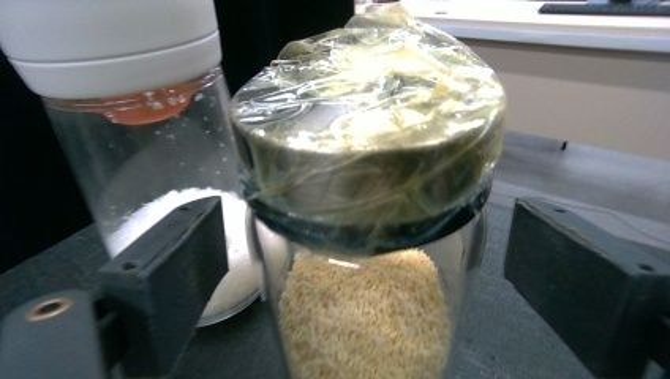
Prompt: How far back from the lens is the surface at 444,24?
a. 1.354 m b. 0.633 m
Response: a. 1.354 m

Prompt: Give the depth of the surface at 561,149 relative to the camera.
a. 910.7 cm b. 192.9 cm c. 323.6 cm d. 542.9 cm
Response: b. 192.9 cm

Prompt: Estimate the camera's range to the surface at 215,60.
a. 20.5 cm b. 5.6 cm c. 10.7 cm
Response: c. 10.7 cm

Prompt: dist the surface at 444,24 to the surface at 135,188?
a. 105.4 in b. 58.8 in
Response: b. 58.8 in

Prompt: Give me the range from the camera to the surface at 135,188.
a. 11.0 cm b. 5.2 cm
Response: a. 11.0 cm

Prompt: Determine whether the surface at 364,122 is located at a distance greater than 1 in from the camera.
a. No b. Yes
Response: b. Yes

